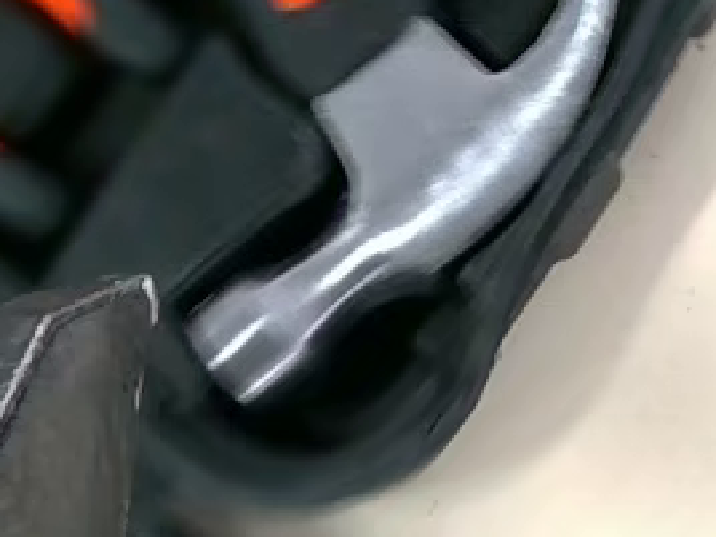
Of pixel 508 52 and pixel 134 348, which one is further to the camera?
pixel 508 52

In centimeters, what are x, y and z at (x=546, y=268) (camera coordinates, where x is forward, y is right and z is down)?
(17.3, 3.1, 0.0)

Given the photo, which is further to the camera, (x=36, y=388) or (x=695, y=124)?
(x=695, y=124)

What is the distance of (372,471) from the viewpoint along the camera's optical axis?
158 mm

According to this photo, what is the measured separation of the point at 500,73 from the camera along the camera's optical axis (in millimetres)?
173

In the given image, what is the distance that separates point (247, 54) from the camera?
18.3 centimetres

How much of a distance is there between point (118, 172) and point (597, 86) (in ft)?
0.272

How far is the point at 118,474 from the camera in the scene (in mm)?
88

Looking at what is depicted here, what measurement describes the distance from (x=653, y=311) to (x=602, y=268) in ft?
0.038

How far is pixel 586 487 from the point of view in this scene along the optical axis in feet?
0.558

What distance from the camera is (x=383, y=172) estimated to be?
171 mm

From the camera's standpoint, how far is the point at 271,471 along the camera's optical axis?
166mm

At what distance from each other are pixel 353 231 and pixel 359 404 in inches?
1.10

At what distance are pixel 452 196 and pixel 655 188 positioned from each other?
3.9cm

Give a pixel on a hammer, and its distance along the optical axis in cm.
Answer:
[418,150], 17.1 cm

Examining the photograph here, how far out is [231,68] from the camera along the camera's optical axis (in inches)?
7.20

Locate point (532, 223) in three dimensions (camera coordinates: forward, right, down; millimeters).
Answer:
(165, 28, -7)

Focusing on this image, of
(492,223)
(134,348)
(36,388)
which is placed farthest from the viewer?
(492,223)
